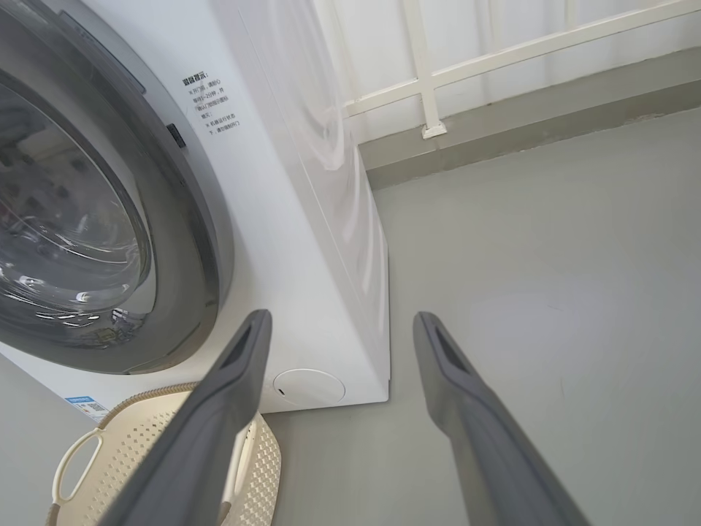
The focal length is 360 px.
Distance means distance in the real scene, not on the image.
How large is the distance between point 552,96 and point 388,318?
0.895 metres

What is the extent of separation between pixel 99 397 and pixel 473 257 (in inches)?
29.84

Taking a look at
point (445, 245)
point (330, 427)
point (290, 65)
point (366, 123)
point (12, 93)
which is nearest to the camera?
point (12, 93)

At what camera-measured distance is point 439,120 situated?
1067 mm

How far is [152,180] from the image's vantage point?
0.273 m

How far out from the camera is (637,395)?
1.445 ft

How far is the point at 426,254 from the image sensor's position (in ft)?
2.633

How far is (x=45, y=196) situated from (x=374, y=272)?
1.491 ft

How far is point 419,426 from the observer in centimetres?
50.0

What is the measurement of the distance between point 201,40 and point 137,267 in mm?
234

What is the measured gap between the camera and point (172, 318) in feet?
1.229

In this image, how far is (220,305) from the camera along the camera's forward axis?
364mm

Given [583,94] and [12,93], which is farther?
[583,94]

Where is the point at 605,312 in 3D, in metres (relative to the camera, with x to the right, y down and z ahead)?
(0.385, 0.075, 0.547)

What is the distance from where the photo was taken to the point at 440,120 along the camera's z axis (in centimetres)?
117.5

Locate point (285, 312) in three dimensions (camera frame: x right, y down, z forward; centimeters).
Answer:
(-7.8, 6.0, 42.0)

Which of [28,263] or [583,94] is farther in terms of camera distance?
[583,94]

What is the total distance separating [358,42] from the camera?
979 millimetres

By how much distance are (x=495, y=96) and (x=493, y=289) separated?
0.767m

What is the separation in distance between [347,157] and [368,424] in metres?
0.407

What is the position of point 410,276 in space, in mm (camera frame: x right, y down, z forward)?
(128, 31, 764)

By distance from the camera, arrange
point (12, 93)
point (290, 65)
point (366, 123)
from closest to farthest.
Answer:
1. point (12, 93)
2. point (290, 65)
3. point (366, 123)

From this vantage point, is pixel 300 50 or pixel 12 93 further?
pixel 300 50
